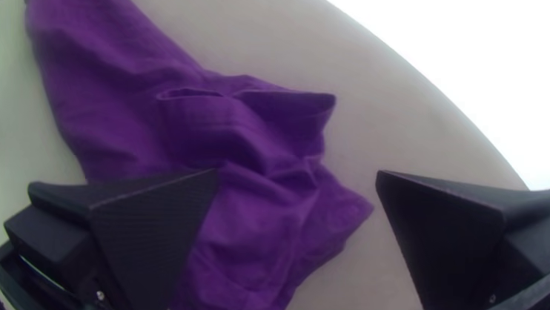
greater camera distance (the surface at 156,204, the surface at 276,77)	the surface at 276,77
the surface at 489,38 camera range	0.27 m
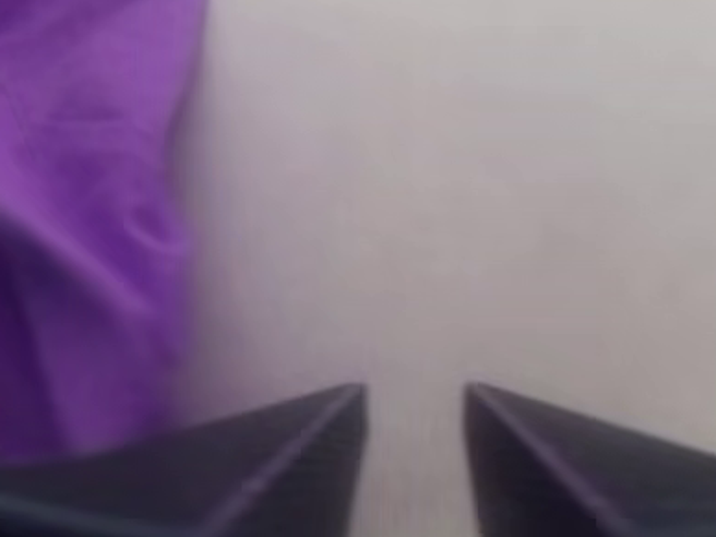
the surface at 264,377 camera range	0.15 m
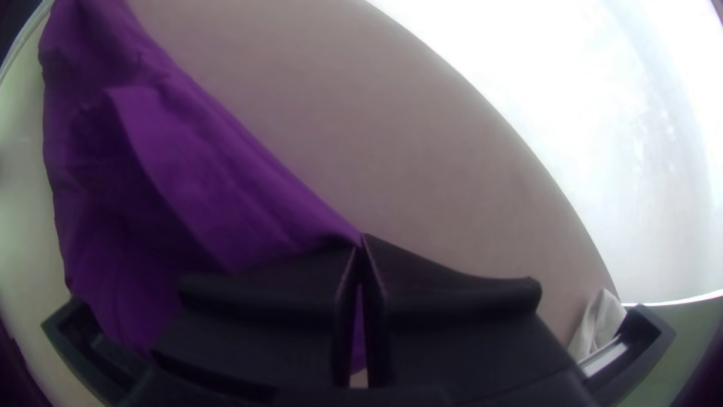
the surface at 560,72 camera range	0.25 m
